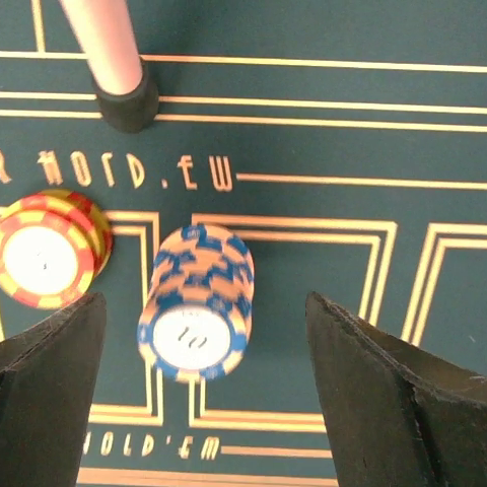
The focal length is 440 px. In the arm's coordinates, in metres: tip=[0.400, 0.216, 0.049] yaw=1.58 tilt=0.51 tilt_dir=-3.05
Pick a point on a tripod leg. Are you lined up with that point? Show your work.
Tripod leg: at (115, 61)
Going straight down, the gripper lands at: (203, 317)
Gap right in the picture: about -0.021 m
Gap up in the picture: about 0.081 m
Picture right, in the arm's axes = (cos(yaw), sin(yaw)) = (cos(1.58), sin(1.58)) = (-0.009, 1.000)
Picture up, in the arm's axes = (-sin(yaw), cos(yaw)) = (-1.000, -0.009)
Move = gap right * picture right + gap up * picture up = -0.021 * (-0.009, 1.000) + 0.081 * (-1.000, -0.009) = (-0.081, -0.022) m
Goal = tip + move = (0.400, 0.216) + (-0.081, -0.022) = (0.319, 0.194) m
Length of the move = sqrt((-0.081)^2 + (-0.022)^2) = 0.084 m
Lined up (within 0.02 m)? 0.084 >= 0.02, so no
